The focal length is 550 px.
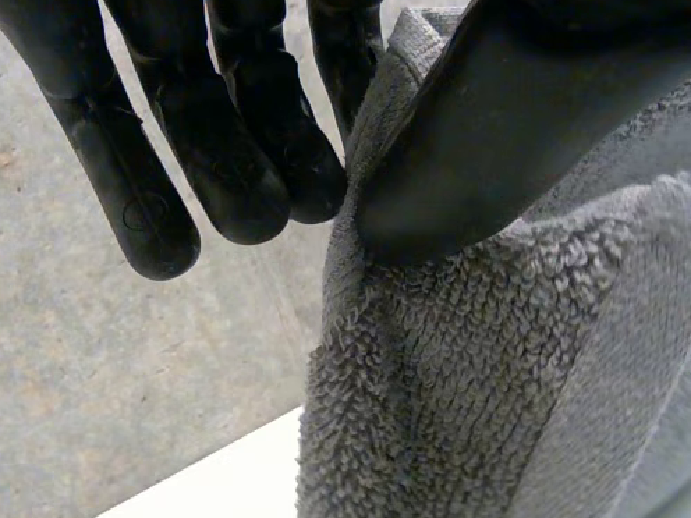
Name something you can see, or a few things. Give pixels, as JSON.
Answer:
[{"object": "towel", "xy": [461, 404]}]

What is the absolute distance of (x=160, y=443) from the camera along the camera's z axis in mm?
642

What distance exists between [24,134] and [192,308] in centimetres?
27.2

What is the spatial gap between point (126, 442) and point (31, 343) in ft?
0.512

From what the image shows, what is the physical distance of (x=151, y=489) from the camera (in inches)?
24.69

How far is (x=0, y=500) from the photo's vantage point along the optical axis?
559mm

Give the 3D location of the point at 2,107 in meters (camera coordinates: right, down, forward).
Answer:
(-0.376, -0.165, 0.581)

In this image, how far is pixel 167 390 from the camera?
2.132ft

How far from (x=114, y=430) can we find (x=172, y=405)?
0.069 meters

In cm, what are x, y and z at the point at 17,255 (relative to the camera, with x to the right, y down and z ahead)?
(-35.9, -0.4, 58.0)

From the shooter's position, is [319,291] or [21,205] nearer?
[21,205]

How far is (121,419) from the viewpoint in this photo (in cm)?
62.2

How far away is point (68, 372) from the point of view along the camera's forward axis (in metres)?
0.598

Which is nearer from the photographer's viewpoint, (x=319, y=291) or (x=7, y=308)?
(x=7, y=308)

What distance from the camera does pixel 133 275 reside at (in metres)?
0.638

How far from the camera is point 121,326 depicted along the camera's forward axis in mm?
628

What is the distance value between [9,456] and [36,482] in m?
0.042
